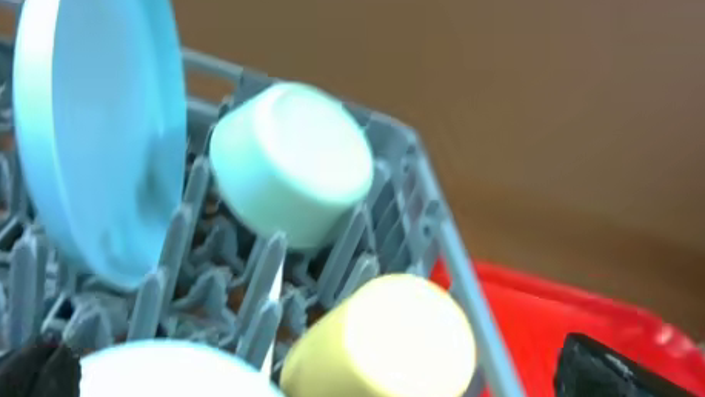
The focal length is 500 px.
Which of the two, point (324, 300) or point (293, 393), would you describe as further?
point (324, 300)

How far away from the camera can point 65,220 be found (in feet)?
0.64

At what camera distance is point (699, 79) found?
63.4 centimetres

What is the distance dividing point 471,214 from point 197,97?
33.1 cm

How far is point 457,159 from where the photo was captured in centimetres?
66.5

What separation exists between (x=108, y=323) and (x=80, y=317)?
1.4 centimetres

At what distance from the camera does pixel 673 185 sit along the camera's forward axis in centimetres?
71.4

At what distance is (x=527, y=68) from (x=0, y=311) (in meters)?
0.57

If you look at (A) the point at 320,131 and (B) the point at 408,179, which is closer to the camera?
(A) the point at 320,131

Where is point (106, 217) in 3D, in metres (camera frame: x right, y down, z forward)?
(-0.135, 0.011, 0.266)

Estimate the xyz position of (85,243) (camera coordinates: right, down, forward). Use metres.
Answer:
(-0.119, 0.020, 0.215)

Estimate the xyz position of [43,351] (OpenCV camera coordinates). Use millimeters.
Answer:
(-53, 27, 83)

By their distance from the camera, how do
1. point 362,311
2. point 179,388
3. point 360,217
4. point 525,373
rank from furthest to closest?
1. point 525,373
2. point 360,217
3. point 362,311
4. point 179,388

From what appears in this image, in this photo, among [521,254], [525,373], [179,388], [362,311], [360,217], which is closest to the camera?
[179,388]

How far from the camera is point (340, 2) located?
21.54 inches

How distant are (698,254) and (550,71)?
0.38 m

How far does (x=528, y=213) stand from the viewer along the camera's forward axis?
649 mm

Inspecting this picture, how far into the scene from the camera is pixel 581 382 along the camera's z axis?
90mm

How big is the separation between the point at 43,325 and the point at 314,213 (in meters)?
0.16

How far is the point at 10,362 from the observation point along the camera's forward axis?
75 mm

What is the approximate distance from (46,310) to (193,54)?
0.815 ft

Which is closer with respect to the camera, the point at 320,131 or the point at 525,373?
the point at 320,131

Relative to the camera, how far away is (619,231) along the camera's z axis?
717 mm
